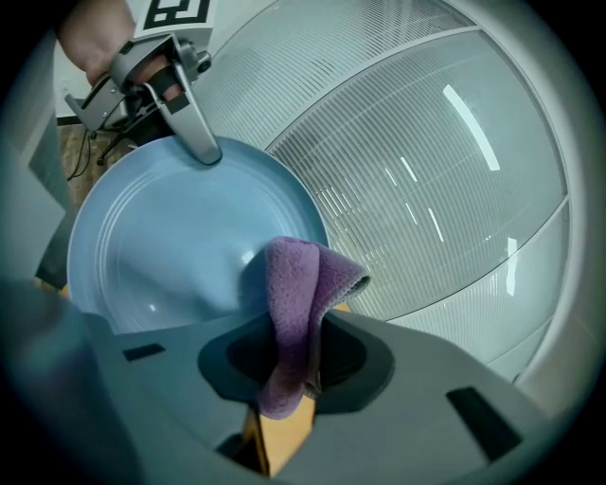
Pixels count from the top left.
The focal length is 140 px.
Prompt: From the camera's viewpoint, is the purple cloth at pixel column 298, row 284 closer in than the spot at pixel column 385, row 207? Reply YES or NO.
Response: YES

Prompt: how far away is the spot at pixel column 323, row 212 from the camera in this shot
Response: Maybe 63.2 cm.

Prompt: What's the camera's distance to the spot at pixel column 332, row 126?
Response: Depth: 50.7 cm.

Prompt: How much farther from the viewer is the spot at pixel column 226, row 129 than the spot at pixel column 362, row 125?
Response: I'd say 22.7 cm.

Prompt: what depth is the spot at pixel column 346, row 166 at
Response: Somewhere near 53.8 cm.

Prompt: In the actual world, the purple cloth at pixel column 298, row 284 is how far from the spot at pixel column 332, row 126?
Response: Straight line: 67.8 cm.

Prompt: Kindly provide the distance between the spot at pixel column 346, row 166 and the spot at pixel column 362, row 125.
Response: roughly 18.8 cm

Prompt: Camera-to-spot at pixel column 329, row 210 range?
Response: It's 61.9 cm away.

